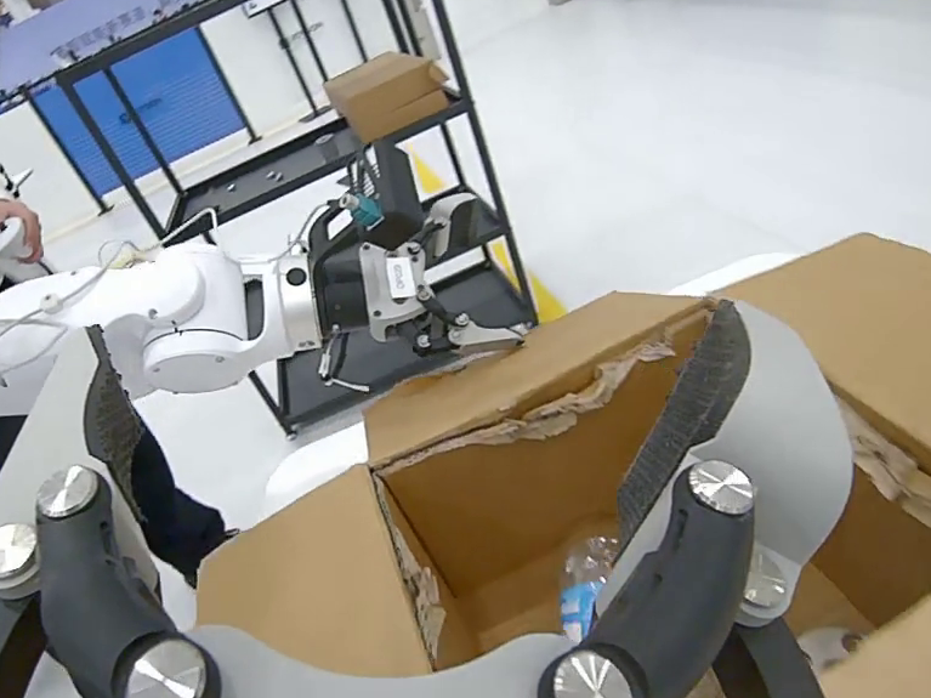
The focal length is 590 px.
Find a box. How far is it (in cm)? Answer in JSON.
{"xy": [386, 94], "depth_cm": 130.9}
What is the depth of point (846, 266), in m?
0.335
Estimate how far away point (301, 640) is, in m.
0.291
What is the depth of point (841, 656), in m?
0.296
